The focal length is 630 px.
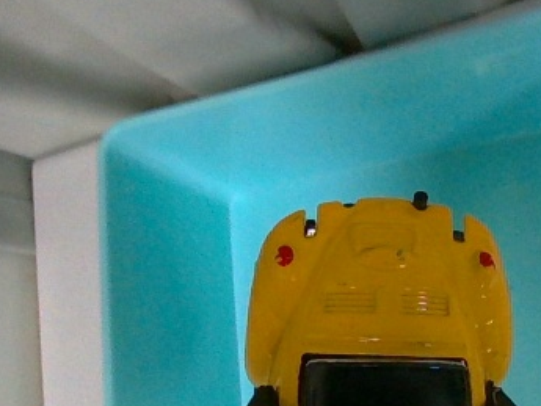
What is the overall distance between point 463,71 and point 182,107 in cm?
11.4

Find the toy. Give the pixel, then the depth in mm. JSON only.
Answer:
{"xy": [372, 334], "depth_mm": 89}

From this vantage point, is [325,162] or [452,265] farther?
[325,162]

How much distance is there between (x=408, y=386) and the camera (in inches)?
3.36

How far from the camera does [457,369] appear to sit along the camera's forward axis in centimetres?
8.6

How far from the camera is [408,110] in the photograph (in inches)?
10.67

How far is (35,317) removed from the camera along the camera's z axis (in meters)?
0.42

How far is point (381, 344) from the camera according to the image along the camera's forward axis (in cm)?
8.8

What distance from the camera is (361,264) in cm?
9.6

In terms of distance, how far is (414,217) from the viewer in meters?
0.10

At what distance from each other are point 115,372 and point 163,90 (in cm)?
16.1

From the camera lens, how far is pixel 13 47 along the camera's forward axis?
0.30 m

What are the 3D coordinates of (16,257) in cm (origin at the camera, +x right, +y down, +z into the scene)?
(-16.5, 3.6, 41.7)

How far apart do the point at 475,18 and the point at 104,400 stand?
0.828ft

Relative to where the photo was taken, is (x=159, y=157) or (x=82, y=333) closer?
(x=159, y=157)

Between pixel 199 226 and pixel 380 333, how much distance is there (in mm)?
251

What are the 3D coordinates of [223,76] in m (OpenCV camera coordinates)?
(-0.023, -0.064, 0.329)

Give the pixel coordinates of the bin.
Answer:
(163, 347)
